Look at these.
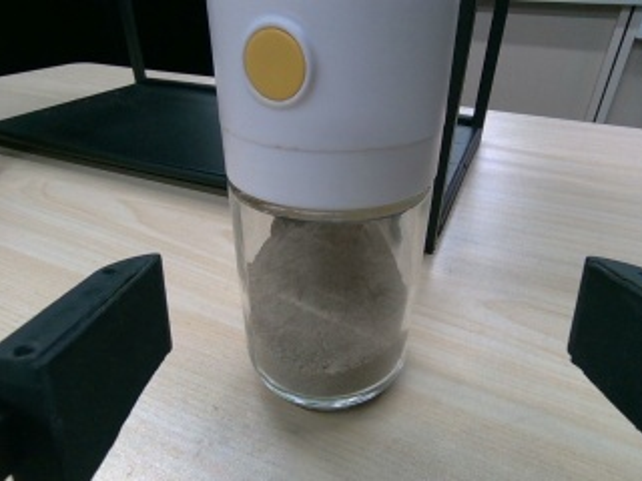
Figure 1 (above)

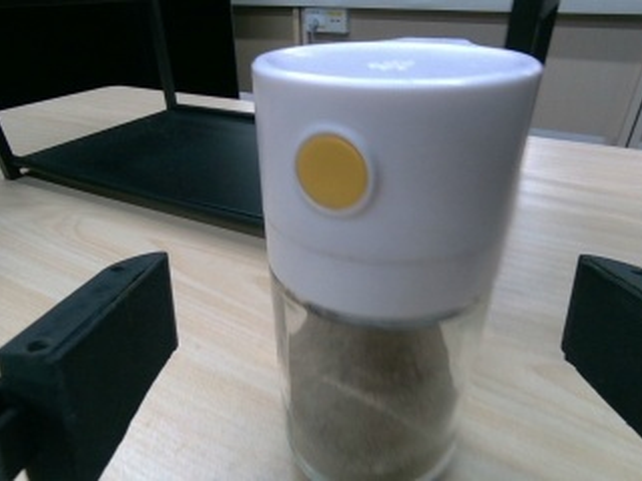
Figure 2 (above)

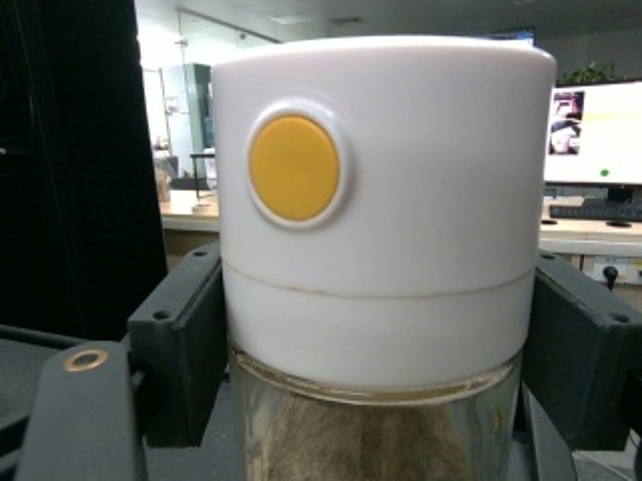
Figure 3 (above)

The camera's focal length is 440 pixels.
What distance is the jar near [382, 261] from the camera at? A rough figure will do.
Approximately 6 centimetres.

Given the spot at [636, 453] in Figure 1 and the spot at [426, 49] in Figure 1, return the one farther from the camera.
The spot at [636, 453] in Figure 1.

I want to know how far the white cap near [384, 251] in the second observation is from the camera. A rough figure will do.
Approximately 8 centimetres.

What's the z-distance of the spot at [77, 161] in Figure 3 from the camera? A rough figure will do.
Approximately 127 centimetres.

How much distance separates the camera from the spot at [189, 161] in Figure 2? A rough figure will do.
Approximately 36 centimetres.

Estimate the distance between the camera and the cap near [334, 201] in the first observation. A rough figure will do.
Approximately 10 centimetres.

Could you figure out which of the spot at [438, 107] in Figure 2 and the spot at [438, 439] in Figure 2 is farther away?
The spot at [438, 439] in Figure 2.

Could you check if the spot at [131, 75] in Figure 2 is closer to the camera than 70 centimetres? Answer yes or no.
No.

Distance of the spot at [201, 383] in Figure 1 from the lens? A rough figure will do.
Approximately 16 centimetres.

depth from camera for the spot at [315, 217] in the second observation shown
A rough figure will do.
Approximately 8 centimetres.

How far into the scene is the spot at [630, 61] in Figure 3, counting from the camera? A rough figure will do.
Approximately 437 centimetres.

